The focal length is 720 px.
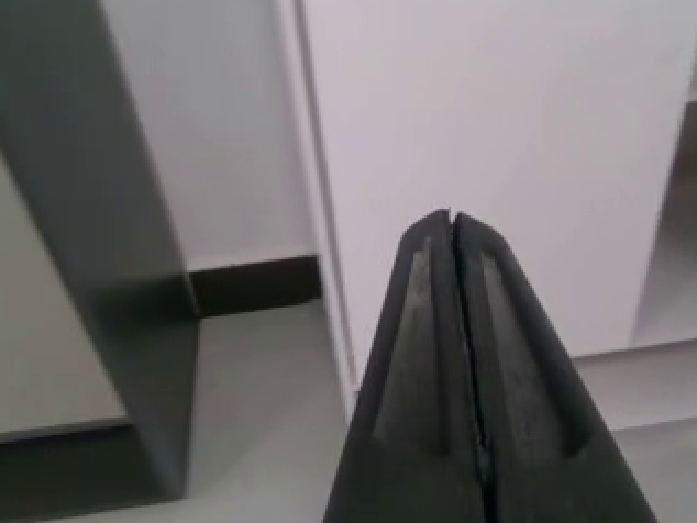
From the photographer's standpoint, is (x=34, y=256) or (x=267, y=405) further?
(x=267, y=405)

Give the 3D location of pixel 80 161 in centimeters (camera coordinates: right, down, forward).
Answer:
(-19.6, -7.4, 54.1)

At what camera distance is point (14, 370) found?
542 millimetres

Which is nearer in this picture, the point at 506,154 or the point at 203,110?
the point at 506,154

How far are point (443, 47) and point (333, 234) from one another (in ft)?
0.490

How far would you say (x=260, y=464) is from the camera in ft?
2.301

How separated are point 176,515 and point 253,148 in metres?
0.364

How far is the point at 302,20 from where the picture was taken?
1.320ft

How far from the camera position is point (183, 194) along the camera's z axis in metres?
0.768

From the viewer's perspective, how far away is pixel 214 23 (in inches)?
25.85

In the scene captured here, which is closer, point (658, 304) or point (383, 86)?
point (383, 86)

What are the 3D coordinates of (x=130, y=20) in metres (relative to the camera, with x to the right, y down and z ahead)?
(-0.192, -0.214, 0.650)

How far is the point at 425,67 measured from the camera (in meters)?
0.420

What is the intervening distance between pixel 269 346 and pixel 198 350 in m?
0.081

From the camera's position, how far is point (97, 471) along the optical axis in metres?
0.641

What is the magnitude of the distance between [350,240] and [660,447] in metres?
0.403

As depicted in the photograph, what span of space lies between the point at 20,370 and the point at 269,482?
0.255 meters

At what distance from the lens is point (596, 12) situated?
1.327ft

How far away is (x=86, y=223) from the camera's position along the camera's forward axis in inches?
21.16

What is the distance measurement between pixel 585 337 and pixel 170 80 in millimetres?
446

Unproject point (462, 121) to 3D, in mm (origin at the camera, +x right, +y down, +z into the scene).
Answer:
(72, -87, 445)
